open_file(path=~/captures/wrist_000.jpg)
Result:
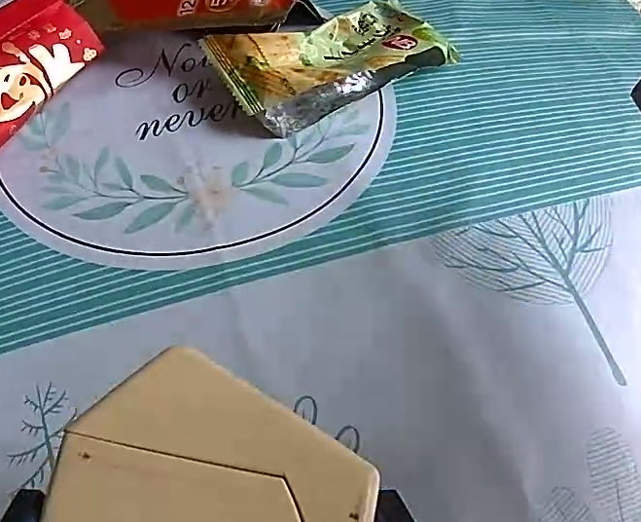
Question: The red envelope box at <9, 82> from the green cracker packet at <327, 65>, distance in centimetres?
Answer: 14.7

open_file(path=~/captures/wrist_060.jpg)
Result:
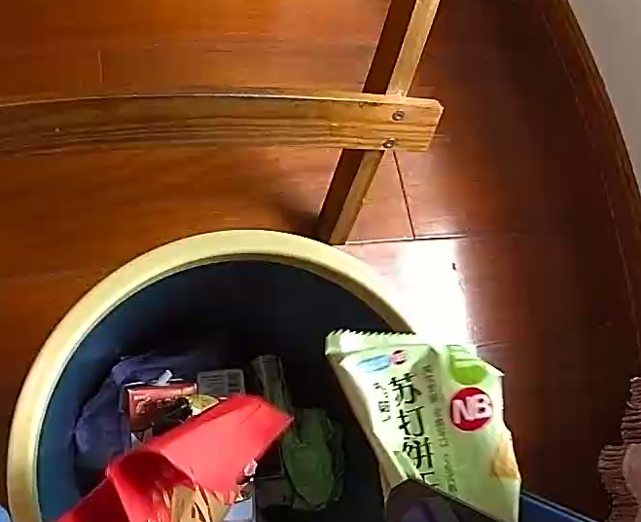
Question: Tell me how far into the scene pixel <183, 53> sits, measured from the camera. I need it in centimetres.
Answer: 60.3

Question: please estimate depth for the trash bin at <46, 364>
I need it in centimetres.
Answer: 24.6

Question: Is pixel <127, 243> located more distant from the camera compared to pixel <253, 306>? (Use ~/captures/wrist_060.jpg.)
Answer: Yes.

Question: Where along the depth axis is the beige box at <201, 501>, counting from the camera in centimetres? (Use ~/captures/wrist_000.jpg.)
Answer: 9.3

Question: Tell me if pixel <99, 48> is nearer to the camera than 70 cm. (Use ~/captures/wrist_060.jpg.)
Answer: Yes.

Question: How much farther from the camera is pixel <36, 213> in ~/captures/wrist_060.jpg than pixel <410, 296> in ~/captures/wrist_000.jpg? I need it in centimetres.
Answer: 27.1

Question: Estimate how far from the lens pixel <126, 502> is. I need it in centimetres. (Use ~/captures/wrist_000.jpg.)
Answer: 9.1

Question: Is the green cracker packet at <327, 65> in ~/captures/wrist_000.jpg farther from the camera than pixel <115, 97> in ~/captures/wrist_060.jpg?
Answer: No.

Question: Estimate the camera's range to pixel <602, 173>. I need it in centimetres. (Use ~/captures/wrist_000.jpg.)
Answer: 27.6

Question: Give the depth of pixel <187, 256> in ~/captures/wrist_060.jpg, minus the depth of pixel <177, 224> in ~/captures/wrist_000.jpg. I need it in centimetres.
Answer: 4.7

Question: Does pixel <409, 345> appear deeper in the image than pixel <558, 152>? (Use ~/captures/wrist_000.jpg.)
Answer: No.

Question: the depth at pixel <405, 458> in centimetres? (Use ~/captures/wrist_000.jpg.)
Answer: 19.3

